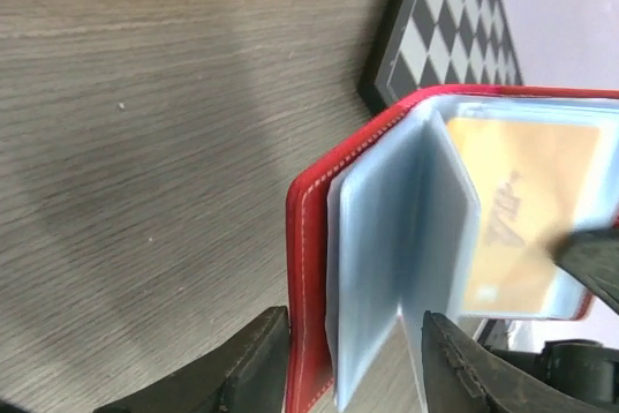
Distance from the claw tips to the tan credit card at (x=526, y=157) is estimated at 8 cm.
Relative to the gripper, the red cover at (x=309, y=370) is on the left.
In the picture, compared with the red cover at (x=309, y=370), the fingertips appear higher.
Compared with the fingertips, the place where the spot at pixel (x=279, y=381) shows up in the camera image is lower.
